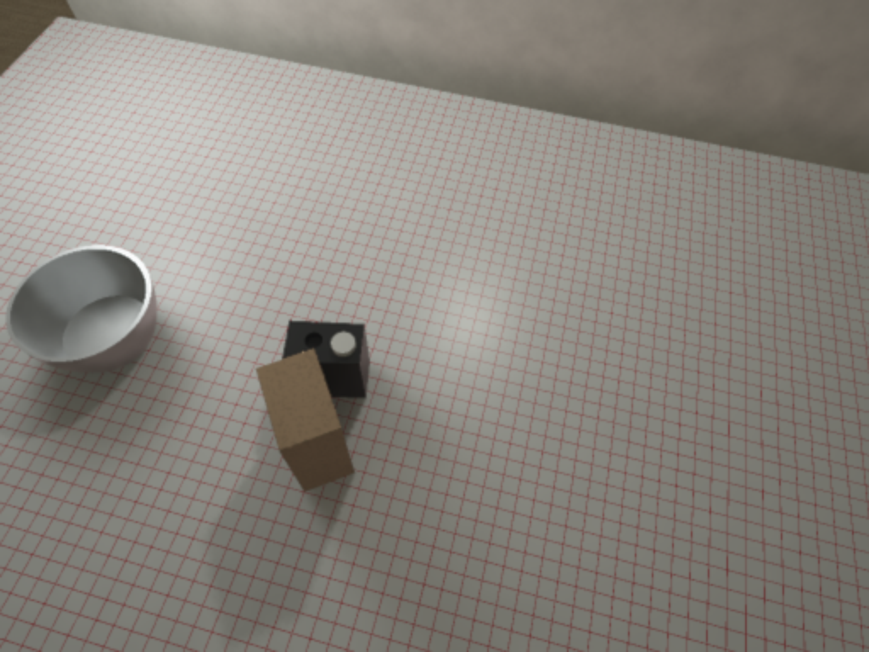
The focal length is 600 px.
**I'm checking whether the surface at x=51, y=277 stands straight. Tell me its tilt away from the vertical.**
About 11 degrees

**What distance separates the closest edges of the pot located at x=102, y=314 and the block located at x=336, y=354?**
About 14.6 centimetres

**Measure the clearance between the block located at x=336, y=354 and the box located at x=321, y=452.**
About 0.8 centimetres

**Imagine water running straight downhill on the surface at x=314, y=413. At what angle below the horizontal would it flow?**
About 0 degrees

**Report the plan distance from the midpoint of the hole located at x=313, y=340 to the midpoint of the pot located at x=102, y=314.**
About 24.3 centimetres

